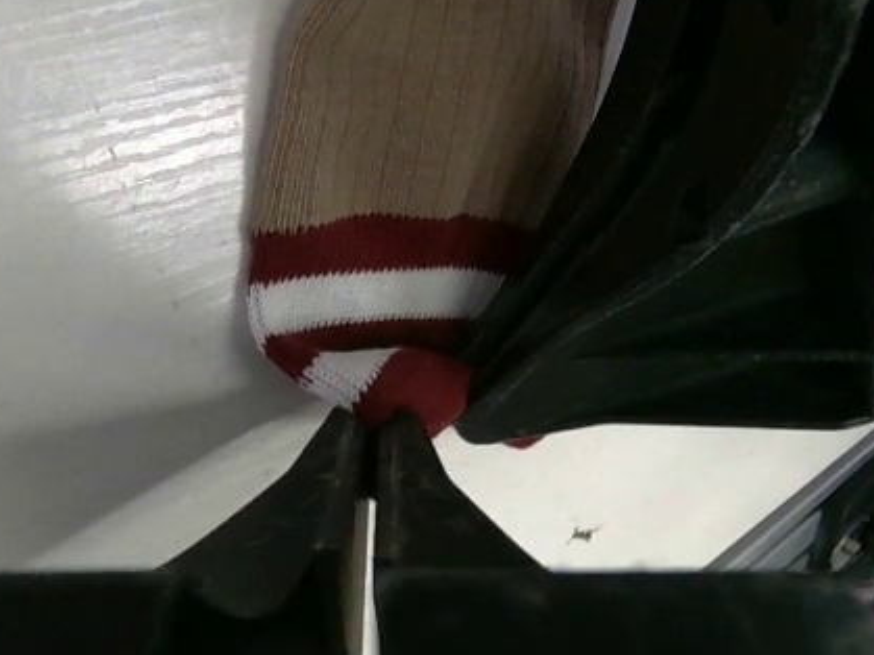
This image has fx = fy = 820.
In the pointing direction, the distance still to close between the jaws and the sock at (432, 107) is 0.044 meters.
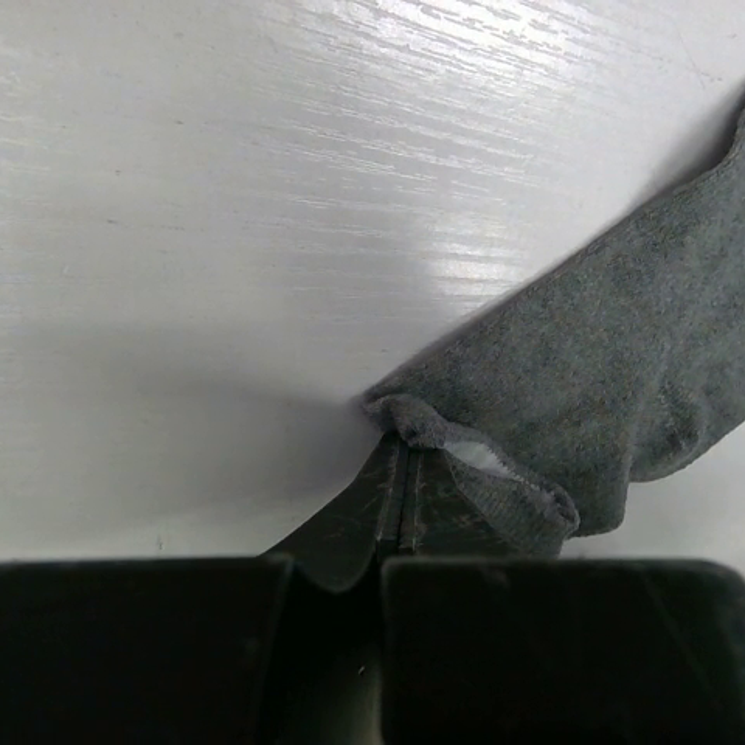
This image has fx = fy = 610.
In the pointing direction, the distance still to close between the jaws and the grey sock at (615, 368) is 0.024 meters.
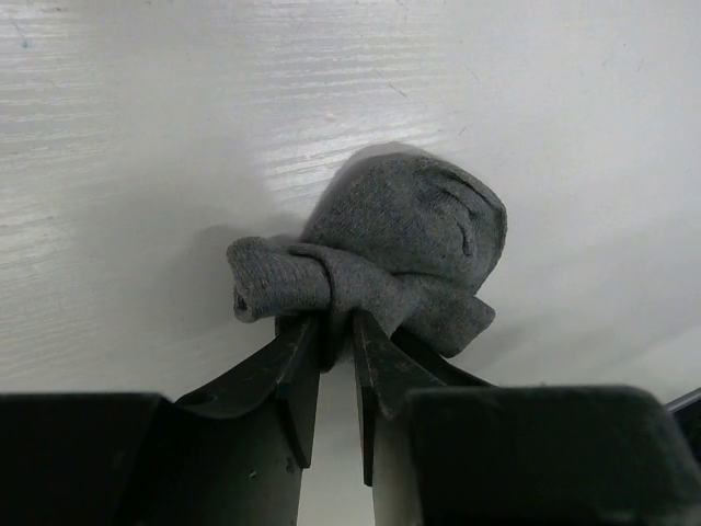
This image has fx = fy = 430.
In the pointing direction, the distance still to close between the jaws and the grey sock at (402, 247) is 0.023 meters.
